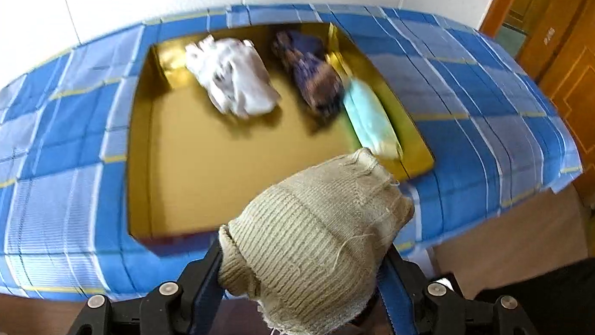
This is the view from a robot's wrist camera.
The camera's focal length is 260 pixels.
the white cloth at (228,67) distance from viewpoint ... 279 mm.
the dark patterned cloth at (300,52) distance from viewpoint ... 316 mm.
the blue checked cover distance from viewpoint ... 410 mm.
the dark patterned cloth at (300,52) width estimate ... 45 mm.
Euclidean distance the dark patterned cloth at (300,52) to the white cloth at (228,67) ... 94 mm.
